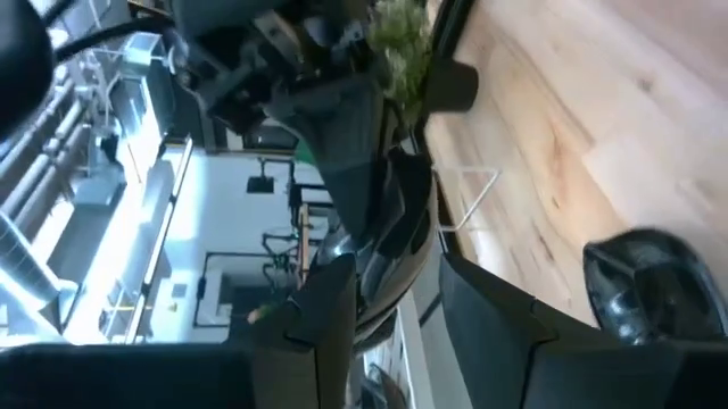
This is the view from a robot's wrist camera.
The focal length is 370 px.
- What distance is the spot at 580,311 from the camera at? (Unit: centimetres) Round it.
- The depth is 30cm.
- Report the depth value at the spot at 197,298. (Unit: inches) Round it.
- The spot at 197,298 sits about 146in away.
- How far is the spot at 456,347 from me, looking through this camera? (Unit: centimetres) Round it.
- Around 9cm.
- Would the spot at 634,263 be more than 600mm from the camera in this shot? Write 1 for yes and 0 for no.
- 0
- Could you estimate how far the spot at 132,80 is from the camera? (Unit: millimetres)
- 3947mm or so.
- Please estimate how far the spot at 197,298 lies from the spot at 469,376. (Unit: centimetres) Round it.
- Around 411cm, point to point.
